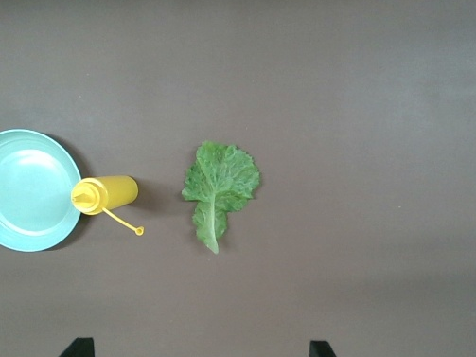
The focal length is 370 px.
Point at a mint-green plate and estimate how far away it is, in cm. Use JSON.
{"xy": [22, 176], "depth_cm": 60.8}
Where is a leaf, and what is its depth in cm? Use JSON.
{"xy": [221, 181], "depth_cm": 57.6}
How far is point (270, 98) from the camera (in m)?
0.570
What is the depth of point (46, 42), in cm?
57.9
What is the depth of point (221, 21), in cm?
55.8
